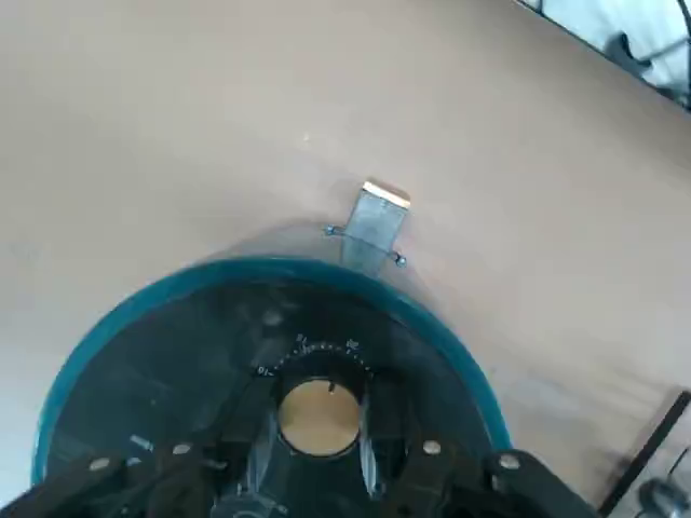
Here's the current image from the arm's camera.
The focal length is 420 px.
Which one's further back, the black round top panel at pixel (185, 368) or the point at (572, 232)?
Answer:
The point at (572, 232).
I'm wondering how far the point at (572, 232) is from the black round top panel at pixel (185, 368). In millimeters, please.
Answer:
394 mm.
Please report the distance between the lens and the point at (515, 69). In millimeters, please.
Answer:
403 mm.
Between the point at (160, 434) and the point at (36, 31), which is at greater depth?
Answer:
The point at (36, 31).
how far past the point at (404, 307) is the point at (618, 199), depth-wise
In millimeters, please.
Answer:
246 mm.
